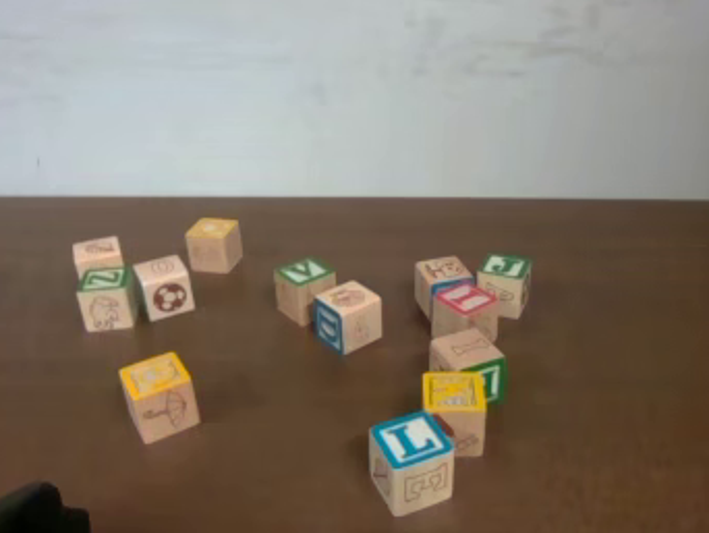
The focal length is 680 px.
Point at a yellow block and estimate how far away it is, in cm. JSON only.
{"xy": [158, 374], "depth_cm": 34.8}
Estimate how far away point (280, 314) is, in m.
0.452
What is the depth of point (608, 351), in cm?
40.9
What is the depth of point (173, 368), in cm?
35.2
